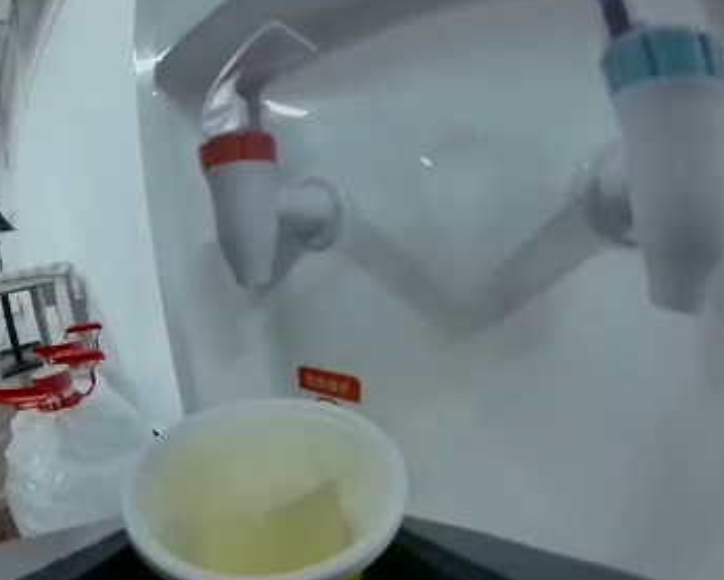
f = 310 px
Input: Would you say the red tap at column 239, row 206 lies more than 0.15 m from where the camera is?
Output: no
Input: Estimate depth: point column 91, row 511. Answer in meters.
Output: 0.218 m
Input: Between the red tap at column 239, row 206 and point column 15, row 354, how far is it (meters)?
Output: 3.137 m
